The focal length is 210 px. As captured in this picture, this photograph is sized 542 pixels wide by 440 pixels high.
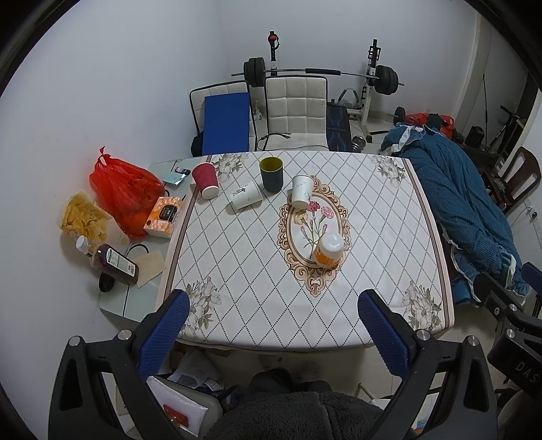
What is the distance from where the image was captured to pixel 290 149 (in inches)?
47.99

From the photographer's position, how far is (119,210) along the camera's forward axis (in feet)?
1.79

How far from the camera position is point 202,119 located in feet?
3.99

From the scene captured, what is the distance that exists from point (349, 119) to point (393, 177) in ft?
6.04

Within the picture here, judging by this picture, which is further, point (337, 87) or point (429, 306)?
point (337, 87)

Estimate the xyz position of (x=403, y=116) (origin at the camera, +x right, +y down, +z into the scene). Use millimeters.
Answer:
(1580, -1353, 1847)

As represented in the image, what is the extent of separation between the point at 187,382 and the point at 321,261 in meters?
0.94

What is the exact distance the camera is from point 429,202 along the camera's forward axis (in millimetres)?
1137

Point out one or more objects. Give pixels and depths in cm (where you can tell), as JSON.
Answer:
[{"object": "dark green cup", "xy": [271, 173], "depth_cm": 58.7}, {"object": "white cup", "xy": [302, 191], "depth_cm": 59.2}, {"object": "red cup", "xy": [205, 180], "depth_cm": 64.0}, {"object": "snack bag", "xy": [83, 216]}, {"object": "orange cup", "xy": [327, 250], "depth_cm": 46.4}, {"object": "red bag", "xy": [125, 193], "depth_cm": 54.5}]

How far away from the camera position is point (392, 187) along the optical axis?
649mm

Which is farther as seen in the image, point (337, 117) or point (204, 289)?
point (337, 117)

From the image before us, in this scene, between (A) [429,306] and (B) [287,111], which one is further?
(B) [287,111]

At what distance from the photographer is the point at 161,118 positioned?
857 mm

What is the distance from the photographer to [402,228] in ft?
1.84

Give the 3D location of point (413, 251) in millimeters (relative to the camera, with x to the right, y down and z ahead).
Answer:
(427, 67, 520)

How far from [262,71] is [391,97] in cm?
159.1

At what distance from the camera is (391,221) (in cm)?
58.0

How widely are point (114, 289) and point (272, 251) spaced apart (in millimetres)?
554
